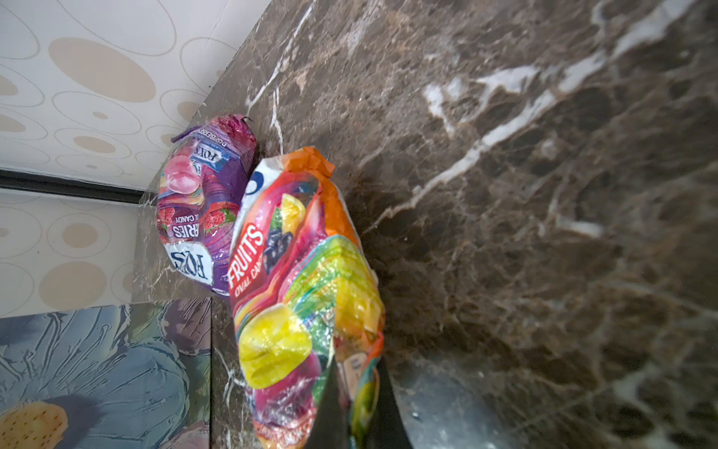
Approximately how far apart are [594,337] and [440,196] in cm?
6.4

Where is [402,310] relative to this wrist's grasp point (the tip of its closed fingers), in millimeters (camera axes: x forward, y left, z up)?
(20, -20, 13)

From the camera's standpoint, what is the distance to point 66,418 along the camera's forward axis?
0.171m

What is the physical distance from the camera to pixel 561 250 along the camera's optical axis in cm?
8.0

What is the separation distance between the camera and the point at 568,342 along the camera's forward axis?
0.251 feet

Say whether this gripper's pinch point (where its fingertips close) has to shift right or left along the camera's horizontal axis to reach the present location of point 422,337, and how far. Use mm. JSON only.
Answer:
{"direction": "right", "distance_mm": 27}

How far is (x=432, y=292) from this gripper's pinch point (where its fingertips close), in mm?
40

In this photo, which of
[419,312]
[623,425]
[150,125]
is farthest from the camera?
[150,125]

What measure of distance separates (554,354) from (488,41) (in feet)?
0.355

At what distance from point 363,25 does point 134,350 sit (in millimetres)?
288

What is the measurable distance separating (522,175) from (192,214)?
0.234 metres

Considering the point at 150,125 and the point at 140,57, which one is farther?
the point at 150,125

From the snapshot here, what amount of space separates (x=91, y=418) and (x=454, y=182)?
28.4 centimetres

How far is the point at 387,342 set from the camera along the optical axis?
119 mm

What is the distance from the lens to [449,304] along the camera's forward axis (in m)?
0.101

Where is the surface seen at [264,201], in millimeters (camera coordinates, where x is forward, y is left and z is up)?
(115, 43, 9)

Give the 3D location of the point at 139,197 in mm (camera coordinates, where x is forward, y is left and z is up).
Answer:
(690, 601, 66)

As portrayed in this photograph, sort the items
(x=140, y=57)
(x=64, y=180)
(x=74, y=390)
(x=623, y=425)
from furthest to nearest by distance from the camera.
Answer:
(x=64, y=180), (x=140, y=57), (x=74, y=390), (x=623, y=425)

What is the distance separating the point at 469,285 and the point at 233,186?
18.4cm

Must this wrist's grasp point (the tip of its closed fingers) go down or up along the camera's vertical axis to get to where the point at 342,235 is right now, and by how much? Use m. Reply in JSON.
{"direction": "up", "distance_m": 0.046}

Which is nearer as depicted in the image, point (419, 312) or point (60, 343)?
point (419, 312)

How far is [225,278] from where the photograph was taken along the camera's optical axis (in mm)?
193

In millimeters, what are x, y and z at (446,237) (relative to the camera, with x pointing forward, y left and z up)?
(104, -37, -6)

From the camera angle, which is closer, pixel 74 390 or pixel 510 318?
pixel 510 318

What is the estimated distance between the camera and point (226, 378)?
0.231 metres

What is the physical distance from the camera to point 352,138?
5.80 inches

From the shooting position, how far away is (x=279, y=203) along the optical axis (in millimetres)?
111
